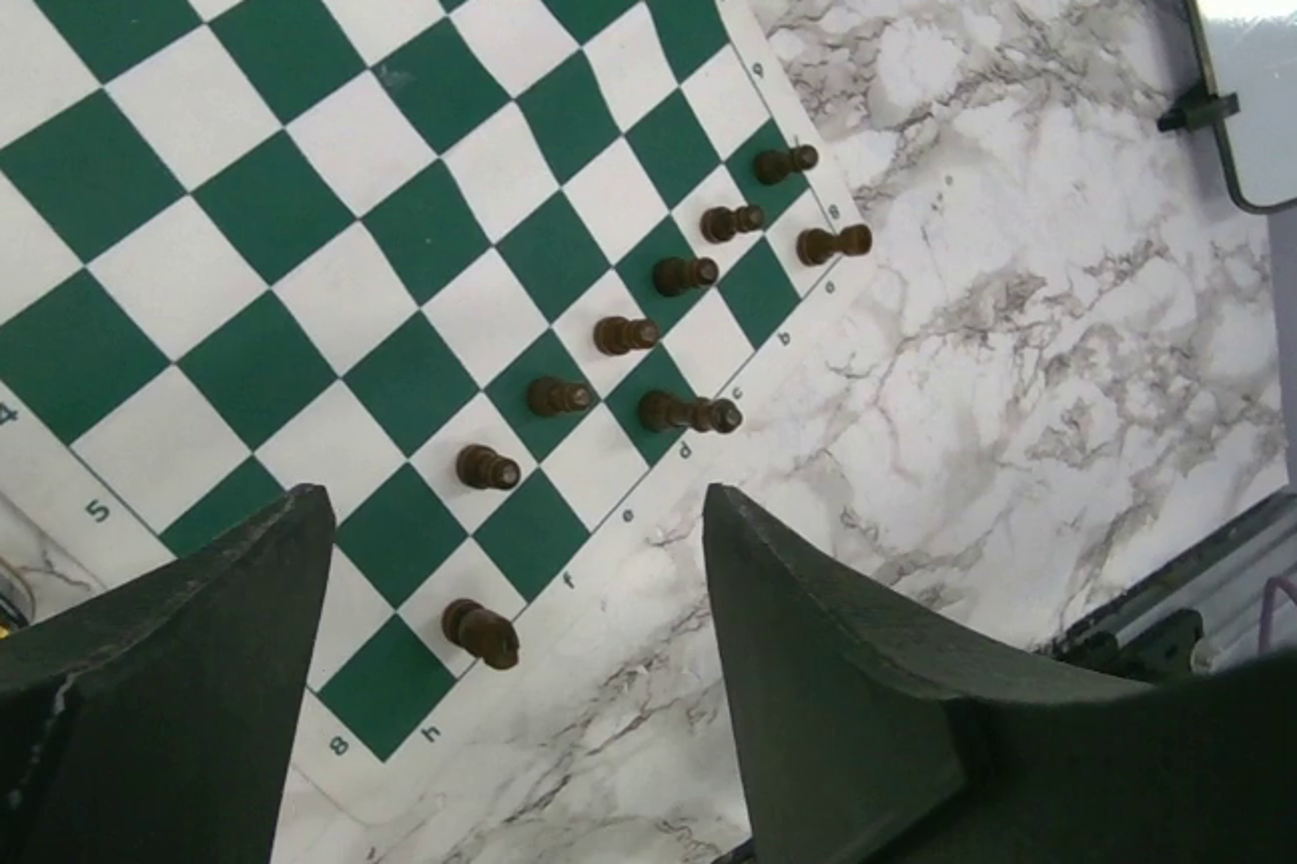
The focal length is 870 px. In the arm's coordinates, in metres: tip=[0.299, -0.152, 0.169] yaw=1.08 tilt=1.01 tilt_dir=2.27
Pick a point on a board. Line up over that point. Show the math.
Board: pixel (215, 177)
Where the gripper would land: (290, 465)
Gap right in the picture ≈ -0.025 m
Gap up in the picture ≈ 0.089 m
Picture right, in the arm's axes = (cos(yaw), sin(yaw)) = (cos(1.08), sin(1.08)) = (0.471, 0.882)
Picture up, in the arm's axes = (-sin(yaw), cos(yaw)) = (-0.882, 0.471)
Move = gap right × picture right + gap up × picture up = -0.025 × (0.471, 0.882) + 0.089 × (-0.882, 0.471) = (-0.090, 0.020) m
New position = tip + move = (0.299, -0.152) + (-0.090, 0.020) = (0.209, -0.132) m
Length of the move = √((-0.090)² + 0.020²) = 0.092 m
Lined up before the move (within 0.02 m)? 0.092 ≥ 0.02, so no
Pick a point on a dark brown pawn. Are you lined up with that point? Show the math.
Dark brown pawn: pixel (476, 628)
Where the gripper would land: (290, 465)
Gap right in the picture ≈ 0.056 m
Gap up in the picture ≈ -0.056 m
Picture right, in the arm's axes = (cos(yaw), sin(yaw)) = (cos(1.08), sin(1.08)) = (0.471, 0.882)
Picture up, in the arm's axes = (-sin(yaw), cos(yaw)) = (-0.882, 0.471)
Move = gap right × picture right + gap up × picture up = 0.056 × (0.471, 0.882) + (-0.056) × (-0.882, 0.471) = (0.076, 0.023) m
New position = tip + move = (0.299, -0.152) + (0.076, 0.023) = (0.375, -0.129) m
Length of the move = √(0.076² + 0.023²) = 0.079 m
Lined up (within 0.02 m)? 0.079 ≥ 0.02, so no
